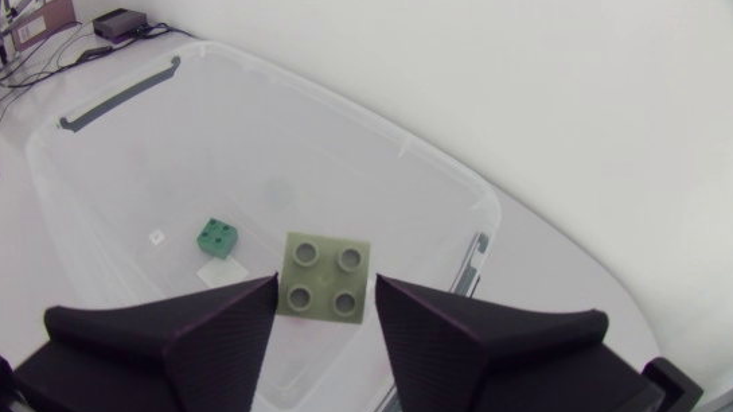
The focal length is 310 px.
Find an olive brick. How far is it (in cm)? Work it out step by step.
Position in the image: (326, 279)
Endpoints: (318, 320), (328, 237)
Size in the image = sqrt((328 - 318)^2 + (320 - 237)^2) = 84 px
Actual size: about 3.6 cm
Distance = focal length * actual size / size in the image = 310 * 3.6 / 84 = 13.3 cm
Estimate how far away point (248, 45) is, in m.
0.570
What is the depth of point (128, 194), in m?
0.329
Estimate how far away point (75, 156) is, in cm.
35.4
